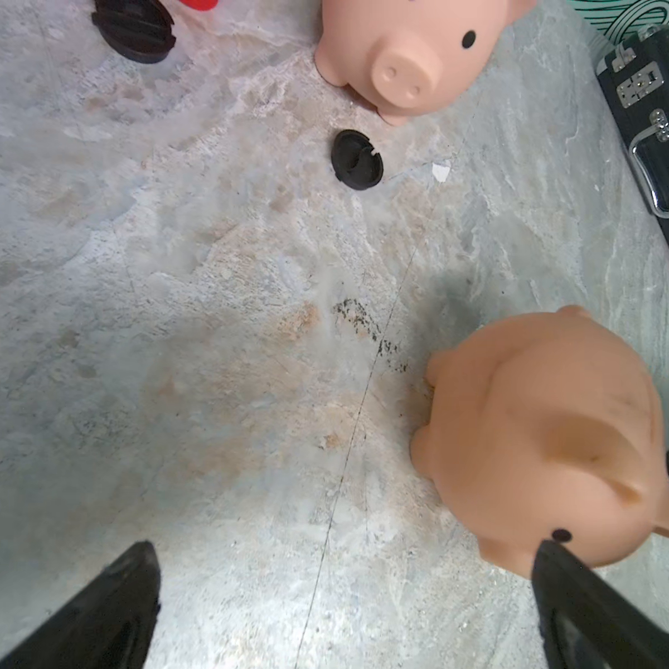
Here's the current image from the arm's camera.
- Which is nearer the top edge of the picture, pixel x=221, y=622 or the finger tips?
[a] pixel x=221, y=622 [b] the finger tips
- [b]
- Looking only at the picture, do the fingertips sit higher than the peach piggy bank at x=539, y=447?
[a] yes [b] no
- [b]
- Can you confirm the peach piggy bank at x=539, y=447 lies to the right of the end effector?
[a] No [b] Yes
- [b]
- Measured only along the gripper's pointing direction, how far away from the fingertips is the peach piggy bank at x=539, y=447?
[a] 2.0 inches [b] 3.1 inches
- [a]
